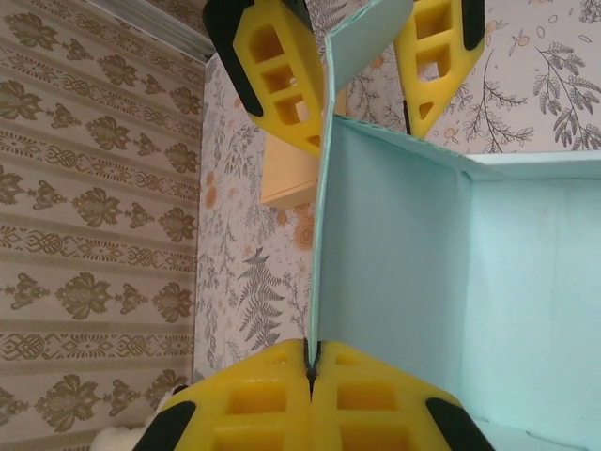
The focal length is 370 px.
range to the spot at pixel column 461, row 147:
32 cm
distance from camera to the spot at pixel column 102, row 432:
47 cm
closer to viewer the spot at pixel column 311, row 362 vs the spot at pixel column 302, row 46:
the spot at pixel column 311, row 362
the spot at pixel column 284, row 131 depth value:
13 cm
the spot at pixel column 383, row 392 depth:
7 cm
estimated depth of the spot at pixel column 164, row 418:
6 cm
